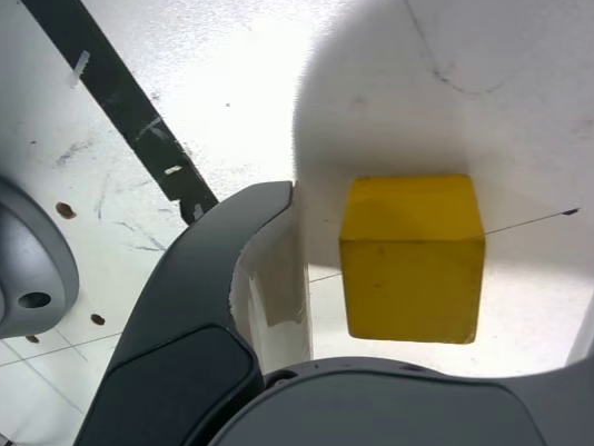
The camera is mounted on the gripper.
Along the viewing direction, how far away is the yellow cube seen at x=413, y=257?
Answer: 4.8 in.
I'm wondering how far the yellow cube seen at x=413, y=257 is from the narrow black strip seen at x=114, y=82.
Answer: 4.7 in.
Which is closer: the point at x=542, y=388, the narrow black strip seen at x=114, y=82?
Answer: The point at x=542, y=388.
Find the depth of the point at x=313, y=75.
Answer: 5.5 in.
